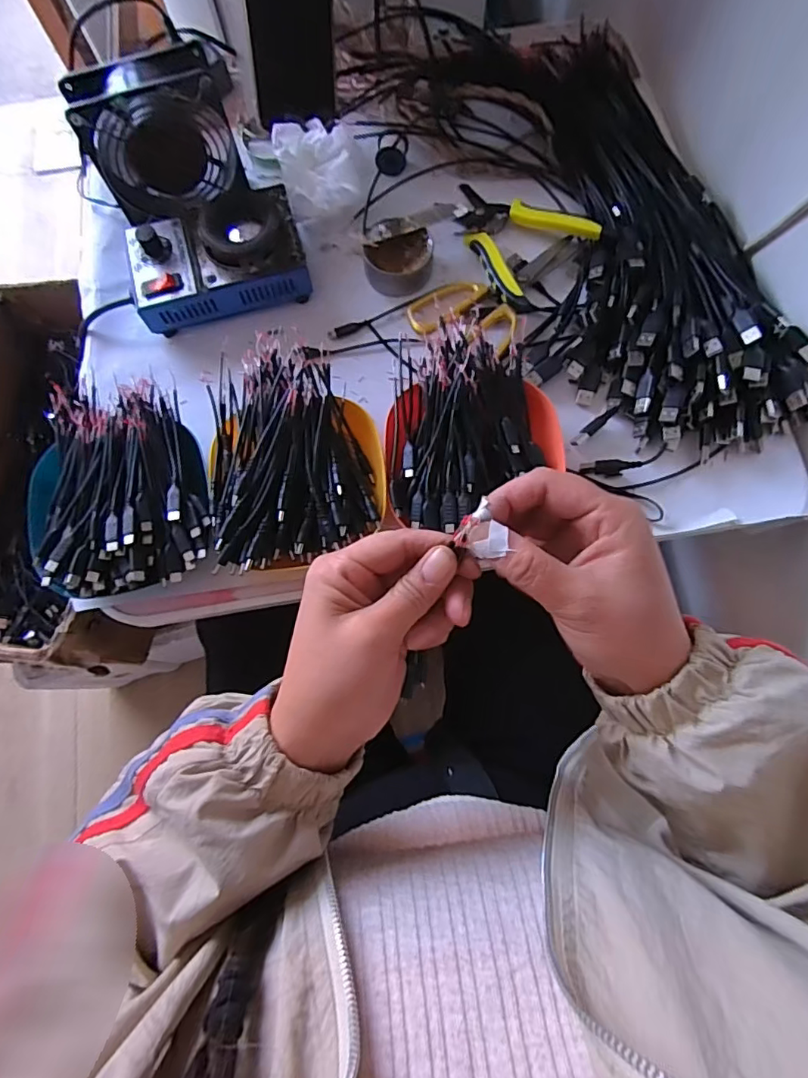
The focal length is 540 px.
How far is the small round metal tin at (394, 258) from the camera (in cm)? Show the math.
Opposite edges: (399, 218), (399, 298)
Real size across the view ≈ 7.3 cm
Size in pixels = 298 - 218 = 80 px
Depth = focal length * real size / size in pixels = 540 * 7.3 / 80 = 49.3 cm
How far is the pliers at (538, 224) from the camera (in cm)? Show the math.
Opposite edges: (459, 188), (602, 227)
Real size across the view ≈ 13.7 cm
Size in pixels = sqrt((602 - 459)^2 + (227 - 188)^2) = 148 px
Depth = focal length * real size / size in pixels = 540 * 13.7 / 148 = 50.0 cm
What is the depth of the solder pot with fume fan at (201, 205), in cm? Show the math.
Opposite edges: (137, 54), (232, 318)
Real size across the view ≈ 24.4 cm
Size in pixels = sqrt((232 - 137)^2 + (318 - 54)^2) = 281 px
Depth = focal length * real size / size in pixels = 540 * 24.4 / 281 = 46.9 cm
